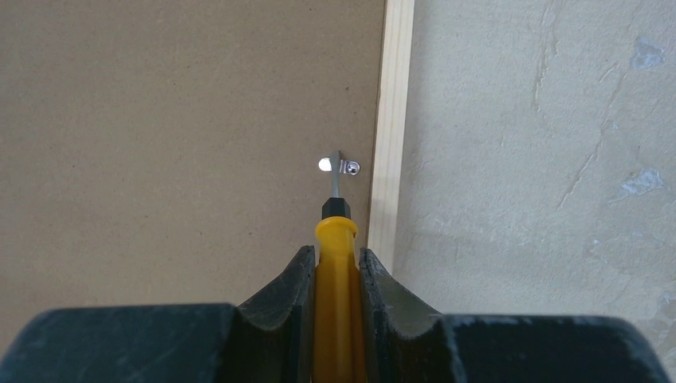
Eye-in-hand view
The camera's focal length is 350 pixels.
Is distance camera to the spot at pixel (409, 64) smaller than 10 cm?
no
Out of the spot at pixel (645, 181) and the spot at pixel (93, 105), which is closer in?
spot at pixel (645, 181)
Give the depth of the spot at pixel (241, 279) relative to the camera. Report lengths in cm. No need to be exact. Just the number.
21
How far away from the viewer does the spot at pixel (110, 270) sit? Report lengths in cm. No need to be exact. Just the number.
23
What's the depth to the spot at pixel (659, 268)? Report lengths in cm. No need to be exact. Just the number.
19
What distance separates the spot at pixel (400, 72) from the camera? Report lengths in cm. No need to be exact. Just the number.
20
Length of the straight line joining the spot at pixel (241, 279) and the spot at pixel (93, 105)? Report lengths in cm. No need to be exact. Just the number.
16
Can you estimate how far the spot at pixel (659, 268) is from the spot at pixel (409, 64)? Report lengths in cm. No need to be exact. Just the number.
18
